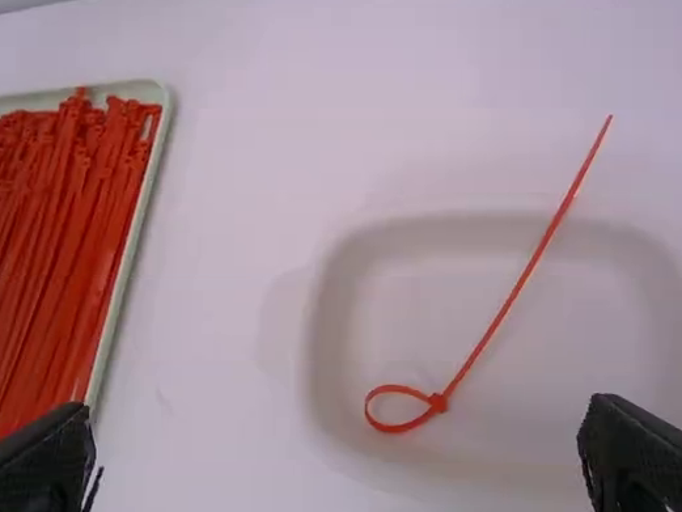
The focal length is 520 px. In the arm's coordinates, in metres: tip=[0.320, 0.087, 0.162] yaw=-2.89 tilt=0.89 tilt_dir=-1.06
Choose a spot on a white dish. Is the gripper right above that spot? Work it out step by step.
White dish: at (623, 367)
Spot straight below the gripper: (456, 446)
Offset right in the image ≈ 0.085 m
Offset up in the image ≈ 0.035 m
Image right, in the arm's axes = (cos(yaw), sin(yaw)) = (cos(-2.89), sin(-2.89)) = (-0.969, -0.249)
Image up, in the arm's axes = (-sin(yaw), cos(yaw)) = (0.249, -0.969)
Move = offset right · image right + offset up · image up = 0.085 · (-0.969, -0.249) + 0.035 · (0.249, -0.969) = (-0.074, -0.055) m
Goal = tip + move = (0.320, 0.087) + (-0.074, -0.055) = (0.246, 0.032) m
Length of the move = √((-0.074)² + (-0.055)²) = 0.092 m
Lined up (within 0.02 m)? 0.092 ≥ 0.02, so no
